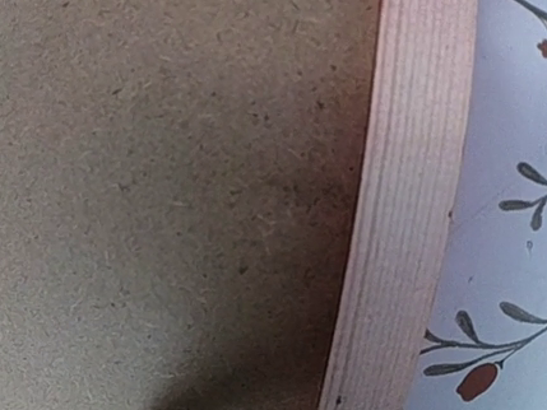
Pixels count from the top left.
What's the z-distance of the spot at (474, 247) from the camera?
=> 84 millimeters
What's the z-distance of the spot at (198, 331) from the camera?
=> 93 millimeters
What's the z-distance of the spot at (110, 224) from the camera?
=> 92 millimeters
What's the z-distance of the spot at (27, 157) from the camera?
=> 94 millimeters
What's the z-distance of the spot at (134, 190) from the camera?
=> 91 millimeters
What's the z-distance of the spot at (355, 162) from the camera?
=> 83 millimeters
